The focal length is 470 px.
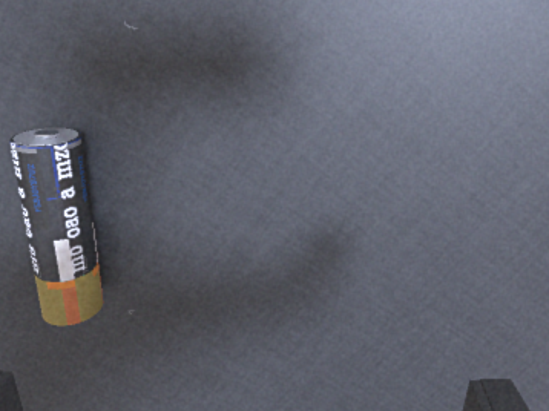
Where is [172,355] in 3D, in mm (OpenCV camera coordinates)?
(-43, 64, 214)

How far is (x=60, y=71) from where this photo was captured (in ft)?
0.536

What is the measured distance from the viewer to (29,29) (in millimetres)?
158

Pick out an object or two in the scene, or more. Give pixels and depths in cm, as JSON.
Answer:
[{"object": "battery", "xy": [59, 223], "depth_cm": 16.6}]

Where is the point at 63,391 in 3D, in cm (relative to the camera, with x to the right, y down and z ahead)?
(-9.4, 8.3, 22.9)

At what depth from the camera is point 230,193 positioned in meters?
0.177

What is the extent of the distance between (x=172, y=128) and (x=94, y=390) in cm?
13.2

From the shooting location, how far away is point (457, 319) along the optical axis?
192 mm

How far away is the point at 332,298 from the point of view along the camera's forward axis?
193 millimetres

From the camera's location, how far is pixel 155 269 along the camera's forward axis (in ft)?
0.640

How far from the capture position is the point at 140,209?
7.24 inches

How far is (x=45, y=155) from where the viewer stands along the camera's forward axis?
6.12 inches
